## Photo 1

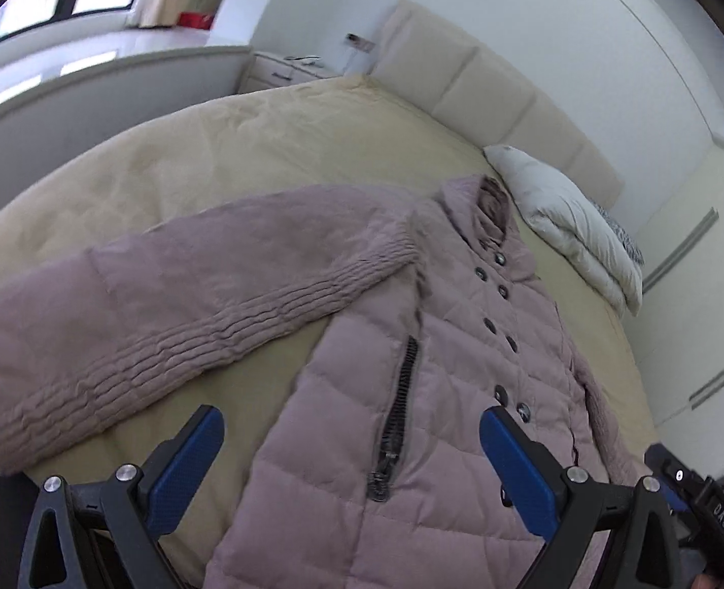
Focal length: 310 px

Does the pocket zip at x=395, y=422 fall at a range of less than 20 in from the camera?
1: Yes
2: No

1

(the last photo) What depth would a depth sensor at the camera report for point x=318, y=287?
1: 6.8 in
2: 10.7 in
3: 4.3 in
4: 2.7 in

2

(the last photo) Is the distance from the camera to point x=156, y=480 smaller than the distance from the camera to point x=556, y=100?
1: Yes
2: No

1

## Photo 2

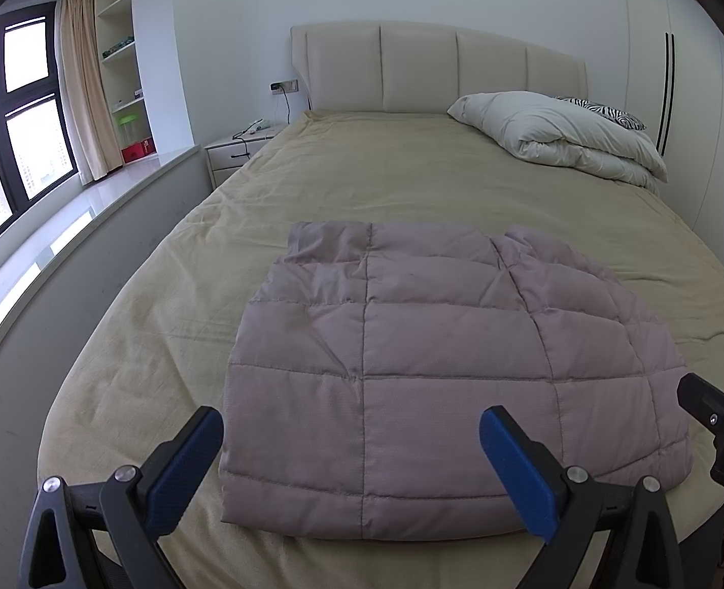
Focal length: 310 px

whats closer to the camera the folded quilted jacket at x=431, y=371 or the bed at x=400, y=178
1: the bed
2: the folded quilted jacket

2

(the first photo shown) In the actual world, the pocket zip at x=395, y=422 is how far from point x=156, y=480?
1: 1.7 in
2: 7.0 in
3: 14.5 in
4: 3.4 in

2

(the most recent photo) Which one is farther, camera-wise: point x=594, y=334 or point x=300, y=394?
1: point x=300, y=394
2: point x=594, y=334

2

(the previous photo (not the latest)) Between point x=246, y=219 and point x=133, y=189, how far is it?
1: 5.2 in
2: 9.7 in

1

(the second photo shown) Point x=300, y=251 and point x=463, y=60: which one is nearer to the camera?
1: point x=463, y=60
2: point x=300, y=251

2

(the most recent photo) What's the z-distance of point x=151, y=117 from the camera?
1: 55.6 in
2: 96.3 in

1

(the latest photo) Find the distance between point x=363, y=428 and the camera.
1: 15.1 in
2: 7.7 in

2

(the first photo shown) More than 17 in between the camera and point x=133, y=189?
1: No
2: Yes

1

